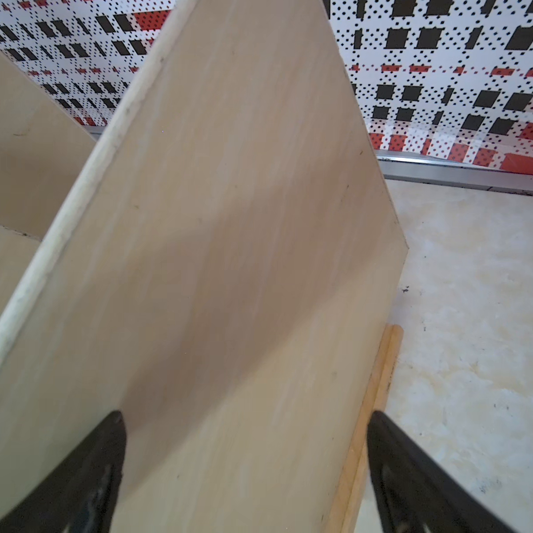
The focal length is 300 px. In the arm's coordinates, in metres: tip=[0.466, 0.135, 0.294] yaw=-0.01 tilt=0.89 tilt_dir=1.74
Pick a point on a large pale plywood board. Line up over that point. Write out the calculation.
Large pale plywood board: pixel (207, 317)
Spot straight below the gripper: (274, 419)
Gap right in the image: about -0.017 m
Gap up in the image: about 0.038 m
Image right, in the arm's axes = (cos(yaw), sin(yaw)) = (cos(-0.01), sin(-0.01)) = (1.000, -0.010)
Image up, in the arm's axes = (-sin(yaw), cos(yaw)) = (0.010, 1.000)
Move = gap right * image right + gap up * image up = -0.017 * (1.000, -0.010) + 0.038 * (0.010, 1.000) = (-0.017, 0.038) m
New position = tip + move = (0.466, 0.135) + (-0.017, 0.038) = (0.449, 0.173) m
Length of the move = sqrt((-0.017)^2 + 0.038^2) = 0.042 m
Lined up before the move (within 0.02 m)? 0.042 >= 0.02, so no
